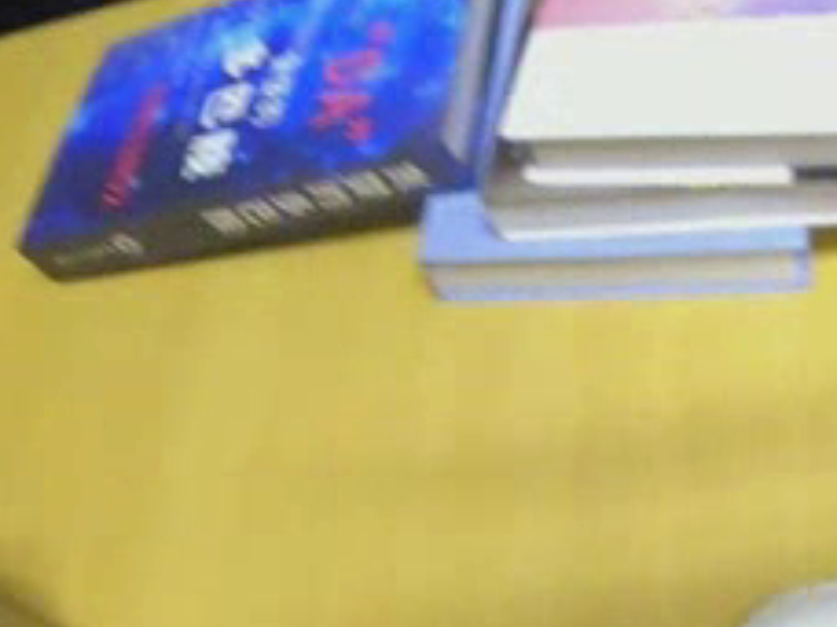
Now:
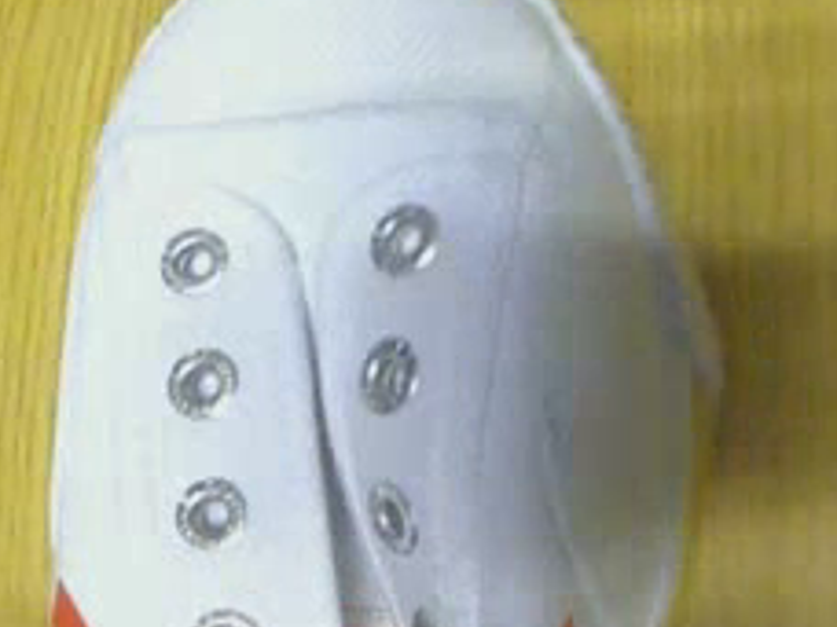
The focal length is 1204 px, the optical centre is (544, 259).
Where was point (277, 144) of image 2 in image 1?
out of view
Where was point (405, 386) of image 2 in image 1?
out of view
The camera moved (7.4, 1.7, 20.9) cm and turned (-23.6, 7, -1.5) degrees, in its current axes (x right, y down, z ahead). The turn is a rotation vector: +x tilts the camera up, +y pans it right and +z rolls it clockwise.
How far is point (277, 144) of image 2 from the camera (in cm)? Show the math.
Same point in image 1: out of view, so can't triangulate
Estimated depth ≈ 15.4 cm
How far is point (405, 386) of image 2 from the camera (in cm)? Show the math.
Same point in image 1: out of view, so can't triangulate
Estimated depth ≈ 14.1 cm
